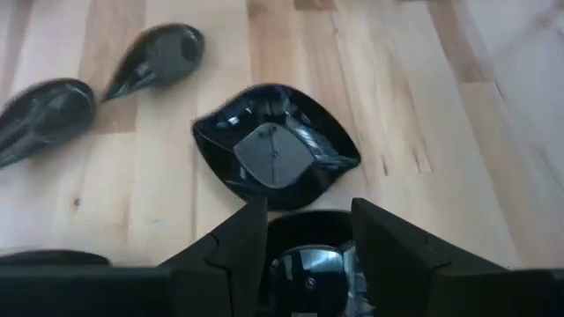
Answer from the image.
Hey, can you tell me if the tiny glossy black plate at pixel x=277, y=146 is narrower than 200 mm?
Answer:
yep
Seen from the wrist camera, is moving the black dish at pixel x=48, y=114 toward the tiny glossy black plate at pixel x=277, y=146 a move to the right or to the left?
Answer:
right
